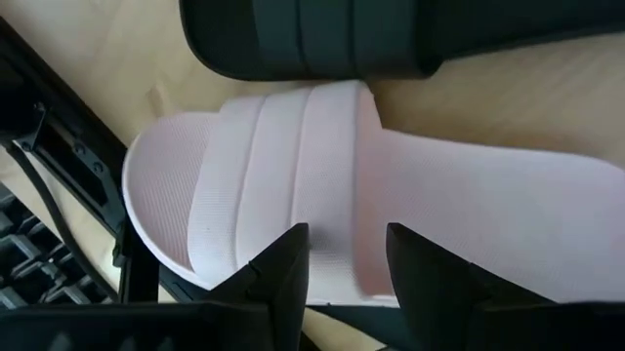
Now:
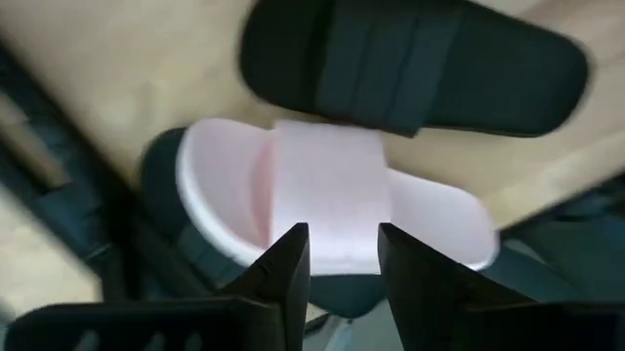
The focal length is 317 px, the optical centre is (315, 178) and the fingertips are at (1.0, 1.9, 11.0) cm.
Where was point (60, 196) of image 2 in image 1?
[107, 207]
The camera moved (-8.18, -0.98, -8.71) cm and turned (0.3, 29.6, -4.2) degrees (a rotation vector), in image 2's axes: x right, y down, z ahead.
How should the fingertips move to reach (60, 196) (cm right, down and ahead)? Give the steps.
In image 1: (107, 207)
Lens distortion: small
Without the rotation = (107, 207) rotated by (-0.3, -29.6, 4.2) degrees = (-308, 196)
Disparity in x = -308 − 60 = -368 px
Pixels from centre = -308 − 315 = -623 px
Depth = (focal length × move right − pixels from centre × move ahead) ÷ disparity = (317 × (-8.18) − (-623) × (-8.71)) ÷ (-368) = (-2593.06 − 5426.33) ÷ (-368) = -8019.39 ÷ (-368) = 21.8 cm
Right of the camera ≈ -17.8 cm
Down from the camera ≈ 1.2 cm
From the fingertips = (right, down, depth) − fingertips = (-17.8, 1.2, 21.8) − (1.0, 1.9, 11.0) = (-18.8, -0.7, 10.8) cm
Is that point where the fingertips would close? no
